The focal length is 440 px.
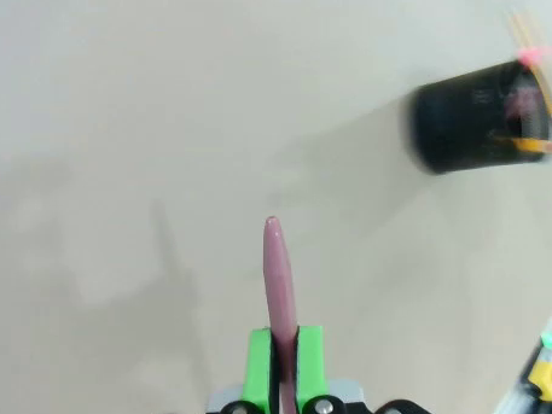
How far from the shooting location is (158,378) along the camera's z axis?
0.240m

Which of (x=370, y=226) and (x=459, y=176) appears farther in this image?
(x=459, y=176)

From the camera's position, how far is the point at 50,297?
21.4 centimetres

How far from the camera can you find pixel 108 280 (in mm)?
231

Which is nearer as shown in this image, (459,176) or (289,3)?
(289,3)

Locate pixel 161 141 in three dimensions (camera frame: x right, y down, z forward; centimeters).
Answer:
(-6.7, -3.9, 25.1)

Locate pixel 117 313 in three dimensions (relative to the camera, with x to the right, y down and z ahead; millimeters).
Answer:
(-90, 59, 232)

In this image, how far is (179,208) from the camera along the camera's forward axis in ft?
0.834

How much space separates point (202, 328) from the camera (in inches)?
10.08

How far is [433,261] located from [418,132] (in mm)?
112

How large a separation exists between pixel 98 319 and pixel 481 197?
14.10 inches

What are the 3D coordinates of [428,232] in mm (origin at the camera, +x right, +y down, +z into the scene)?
(130, 21, 359)

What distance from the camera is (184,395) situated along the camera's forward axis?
0.807ft

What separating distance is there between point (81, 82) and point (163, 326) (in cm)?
15.0

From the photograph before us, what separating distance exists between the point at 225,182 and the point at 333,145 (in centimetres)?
9.0

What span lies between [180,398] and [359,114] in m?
0.238

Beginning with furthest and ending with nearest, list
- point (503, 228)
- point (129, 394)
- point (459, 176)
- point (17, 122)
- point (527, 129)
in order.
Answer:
point (503, 228), point (459, 176), point (527, 129), point (129, 394), point (17, 122)

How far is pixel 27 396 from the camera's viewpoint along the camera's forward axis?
200 millimetres

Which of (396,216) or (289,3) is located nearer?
(289,3)

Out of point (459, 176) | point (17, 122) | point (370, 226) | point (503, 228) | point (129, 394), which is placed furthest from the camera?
point (503, 228)

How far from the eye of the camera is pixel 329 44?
314 millimetres

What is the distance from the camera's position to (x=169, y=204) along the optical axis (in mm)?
252

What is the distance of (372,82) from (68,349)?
287 mm
